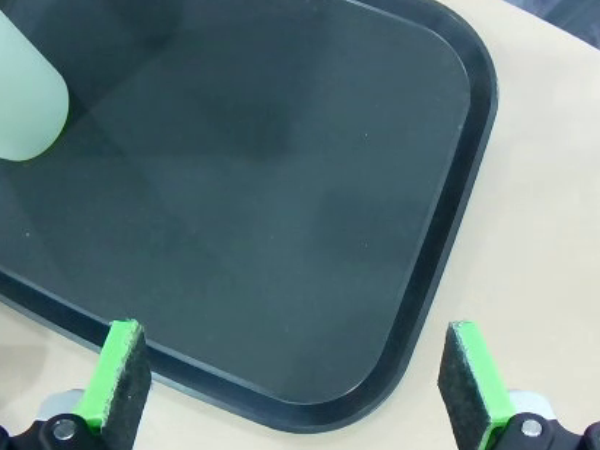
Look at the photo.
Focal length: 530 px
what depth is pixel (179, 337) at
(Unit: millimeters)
Depth: 296 millimeters.
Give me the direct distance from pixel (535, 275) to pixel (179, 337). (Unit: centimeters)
21.6 centimeters
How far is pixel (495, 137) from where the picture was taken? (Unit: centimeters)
It's about 30.7 centimeters away.
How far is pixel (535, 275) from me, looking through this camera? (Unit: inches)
About 11.9 inches from the camera.
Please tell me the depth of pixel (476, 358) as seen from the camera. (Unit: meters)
It's about 0.121 meters away.
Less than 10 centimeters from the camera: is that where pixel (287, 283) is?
no
